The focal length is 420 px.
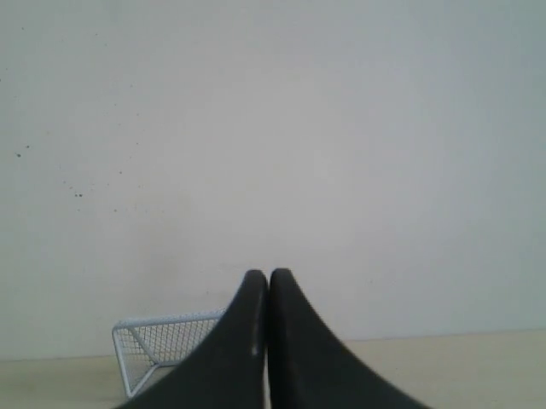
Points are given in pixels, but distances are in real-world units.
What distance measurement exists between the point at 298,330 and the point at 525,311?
0.70 meters

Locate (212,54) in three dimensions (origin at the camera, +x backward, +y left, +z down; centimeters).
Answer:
(-68.1, 9.5, -21.4)

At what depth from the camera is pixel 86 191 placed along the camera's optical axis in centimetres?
78.3

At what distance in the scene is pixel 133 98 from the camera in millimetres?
727

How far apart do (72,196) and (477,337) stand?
2.430ft

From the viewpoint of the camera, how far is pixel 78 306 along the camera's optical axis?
32.98 inches

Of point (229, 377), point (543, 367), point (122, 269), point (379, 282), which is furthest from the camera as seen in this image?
point (122, 269)

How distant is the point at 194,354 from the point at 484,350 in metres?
0.68

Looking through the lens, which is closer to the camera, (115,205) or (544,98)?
(544,98)

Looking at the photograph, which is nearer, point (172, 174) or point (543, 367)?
point (543, 367)

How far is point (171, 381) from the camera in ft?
0.21

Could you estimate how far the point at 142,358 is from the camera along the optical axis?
2.519 feet

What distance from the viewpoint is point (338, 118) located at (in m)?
0.66

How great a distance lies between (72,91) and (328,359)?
2.599 ft

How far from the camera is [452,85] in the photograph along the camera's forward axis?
0.61m

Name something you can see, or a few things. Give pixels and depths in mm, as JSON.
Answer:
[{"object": "goal", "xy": [163, 345], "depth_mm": 760}]

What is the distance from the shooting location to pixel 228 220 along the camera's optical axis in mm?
732

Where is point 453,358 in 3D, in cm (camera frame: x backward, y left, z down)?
(-62.8, -26.9, 25.3)
